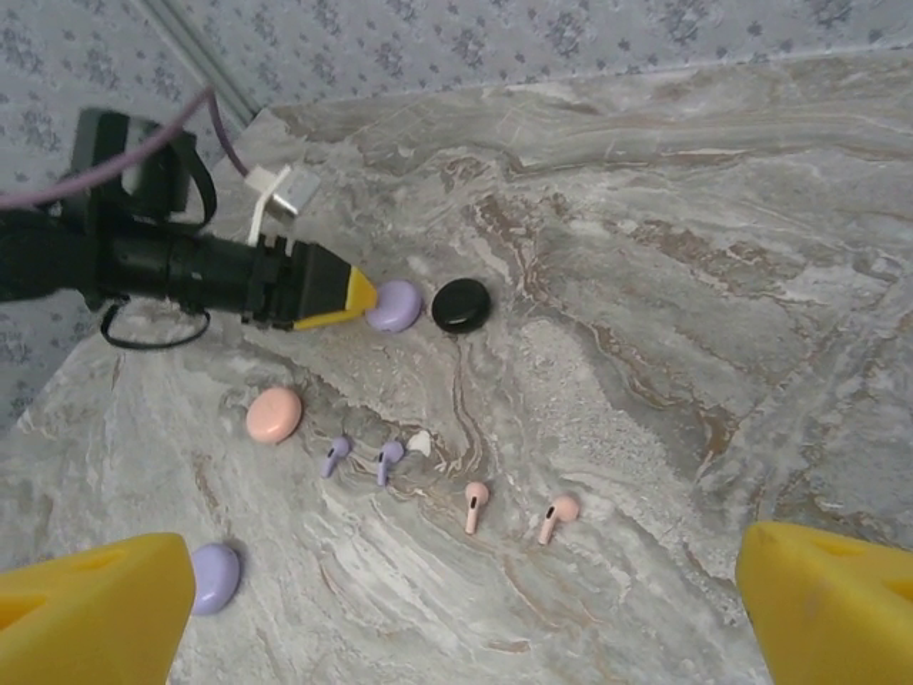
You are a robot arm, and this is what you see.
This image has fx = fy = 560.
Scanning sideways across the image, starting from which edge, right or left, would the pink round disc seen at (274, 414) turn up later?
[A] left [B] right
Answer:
[B] right
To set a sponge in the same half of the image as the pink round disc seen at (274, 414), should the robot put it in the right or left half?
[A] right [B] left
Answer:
[B] left
